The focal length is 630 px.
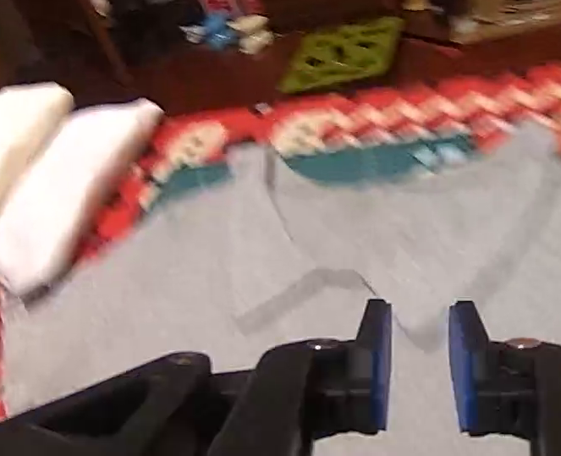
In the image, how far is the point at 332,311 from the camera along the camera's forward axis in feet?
1.329

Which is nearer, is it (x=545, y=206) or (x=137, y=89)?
(x=545, y=206)

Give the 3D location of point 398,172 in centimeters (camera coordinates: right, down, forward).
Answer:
(9.3, -4.4, 48.8)

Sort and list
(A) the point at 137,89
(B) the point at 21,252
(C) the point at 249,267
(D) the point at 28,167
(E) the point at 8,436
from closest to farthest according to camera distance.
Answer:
1. (E) the point at 8,436
2. (C) the point at 249,267
3. (B) the point at 21,252
4. (D) the point at 28,167
5. (A) the point at 137,89

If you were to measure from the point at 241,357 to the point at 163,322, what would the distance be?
0.088 meters

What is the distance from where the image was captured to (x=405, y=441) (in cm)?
32.2

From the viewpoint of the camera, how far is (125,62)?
8.295 ft

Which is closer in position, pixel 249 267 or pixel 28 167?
pixel 249 267

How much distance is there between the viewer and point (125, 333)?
484mm

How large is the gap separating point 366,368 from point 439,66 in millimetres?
1702

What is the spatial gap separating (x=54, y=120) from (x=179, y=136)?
18.1cm

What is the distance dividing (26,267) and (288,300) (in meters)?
0.289

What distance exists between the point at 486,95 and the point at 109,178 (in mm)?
392

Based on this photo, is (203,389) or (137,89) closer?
(203,389)

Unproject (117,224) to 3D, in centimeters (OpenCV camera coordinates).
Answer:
(-16.5, -0.1, 61.6)

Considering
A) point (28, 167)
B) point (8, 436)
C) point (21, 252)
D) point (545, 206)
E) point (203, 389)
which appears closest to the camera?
point (8, 436)

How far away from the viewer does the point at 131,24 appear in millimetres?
2586

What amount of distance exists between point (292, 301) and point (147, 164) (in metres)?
0.320

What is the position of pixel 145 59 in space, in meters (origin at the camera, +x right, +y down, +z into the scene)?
(-0.601, -0.705, 2.612)

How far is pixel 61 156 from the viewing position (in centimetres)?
70.0

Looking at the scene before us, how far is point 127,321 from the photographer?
492mm

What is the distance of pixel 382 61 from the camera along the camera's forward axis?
5.629ft

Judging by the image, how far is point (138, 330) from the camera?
18.86 inches
